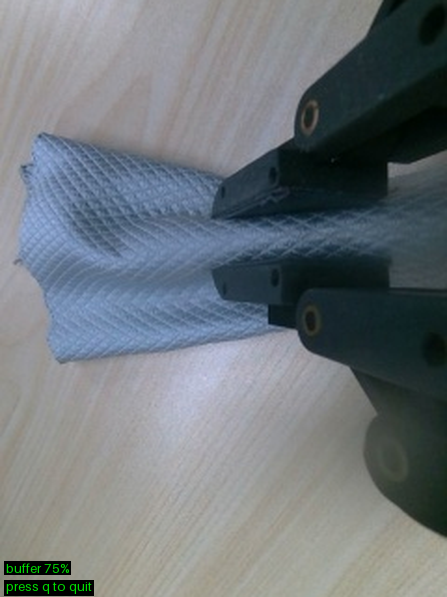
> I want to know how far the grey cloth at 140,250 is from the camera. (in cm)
9.9 centimeters
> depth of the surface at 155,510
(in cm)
14.0 centimeters
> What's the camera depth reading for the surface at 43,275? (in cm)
11.6 centimeters
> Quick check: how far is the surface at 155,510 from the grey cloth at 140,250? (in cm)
9.3 centimeters
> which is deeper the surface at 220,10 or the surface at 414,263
the surface at 220,10
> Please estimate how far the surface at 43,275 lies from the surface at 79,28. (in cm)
9.2 centimeters
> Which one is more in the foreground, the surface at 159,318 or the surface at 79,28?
the surface at 159,318
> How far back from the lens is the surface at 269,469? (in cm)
12.2 centimeters
